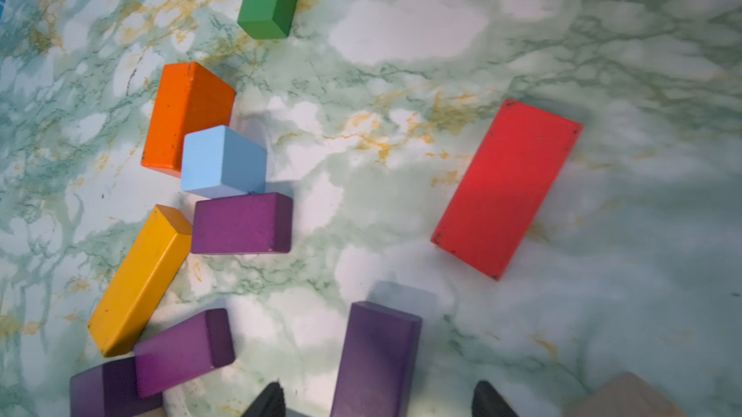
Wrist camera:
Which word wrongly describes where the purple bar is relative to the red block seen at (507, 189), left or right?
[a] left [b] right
b
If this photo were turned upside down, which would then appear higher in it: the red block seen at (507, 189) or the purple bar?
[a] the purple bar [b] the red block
a
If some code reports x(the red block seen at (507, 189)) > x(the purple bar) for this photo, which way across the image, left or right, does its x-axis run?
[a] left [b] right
b
